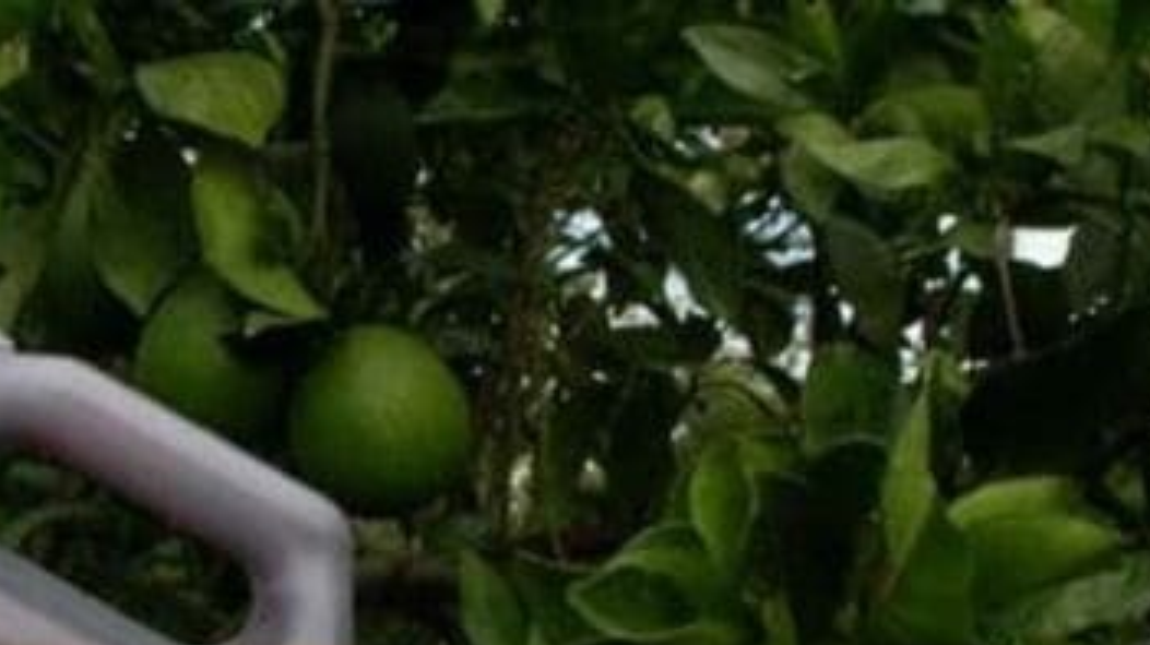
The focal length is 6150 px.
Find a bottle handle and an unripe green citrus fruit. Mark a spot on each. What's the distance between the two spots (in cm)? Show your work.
Bottle handle: at (185, 496), depth ≈ 168.7 cm
Unripe green citrus fruit: at (381, 423), depth ≈ 184.2 cm
Difference in the image plane ≈ 6.4 cm
Depth difference = 184.2 - 168.7 = 15.5 cm
Distance = √(difference in the image plane² + depth difference²) = √(6.4² + 15.5²) = 16.8 cm
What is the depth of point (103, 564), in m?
2.021
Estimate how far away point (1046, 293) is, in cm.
189.7
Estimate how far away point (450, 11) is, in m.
1.927
